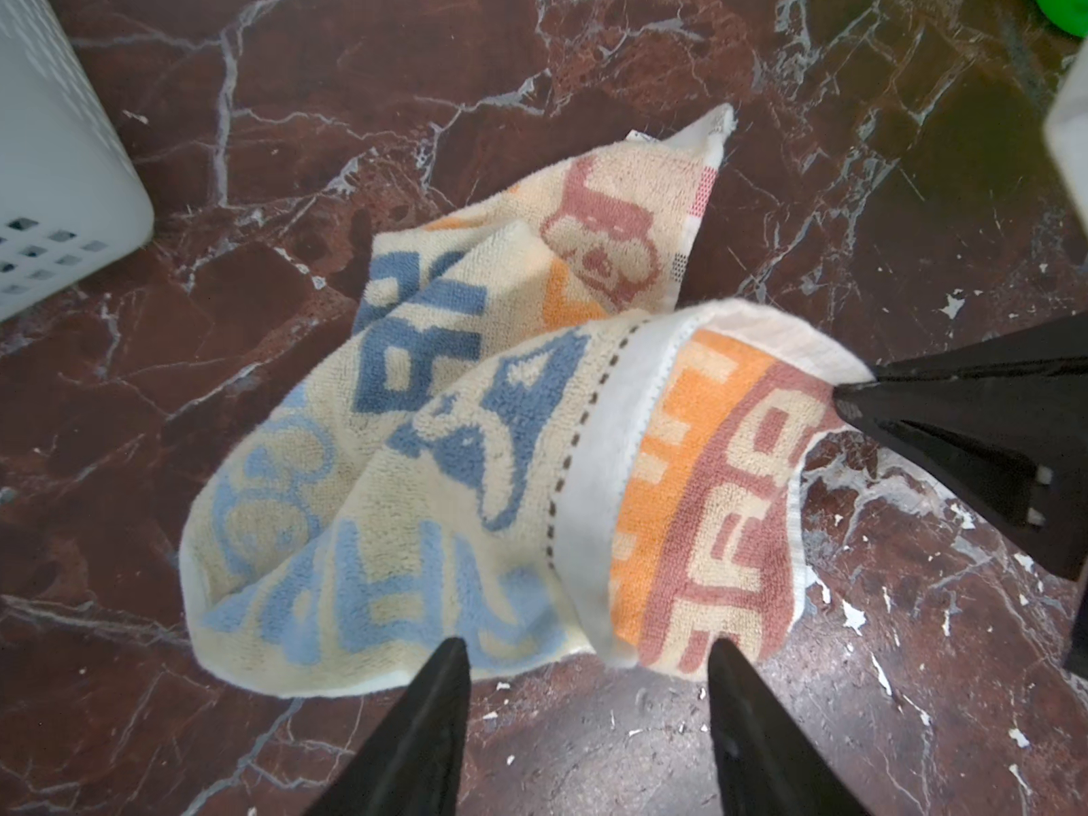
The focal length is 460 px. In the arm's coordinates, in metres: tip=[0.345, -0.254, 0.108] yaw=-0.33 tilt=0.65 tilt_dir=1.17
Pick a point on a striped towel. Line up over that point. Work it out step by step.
Striped towel: at (476, 451)
Spot straight below the gripper: (572, 582)
Offset right in the picture: about -0.030 m
Offset up in the picture: about 0.045 m
Picture right, in the arm's axes = (cos(yaw), sin(yaw)) = (cos(-0.33), sin(-0.33)) = (0.946, -0.324)
Picture up, in the arm's axes = (-sin(yaw), cos(yaw)) = (0.324, 0.946)
Move = offset right * picture right + offset up * picture up = -0.030 * (0.946, -0.324) + 0.045 * (0.324, 0.946) = (-0.014, 0.052) m
Goal = tip + move = (0.345, -0.254) + (-0.014, 0.052) = (0.331, -0.202) m
Distance to move = sqrt((-0.014)^2 + 0.052^2) = 0.054 m
Lined up before the move (within 0.02 m)? 0.054 >= 0.02, so no
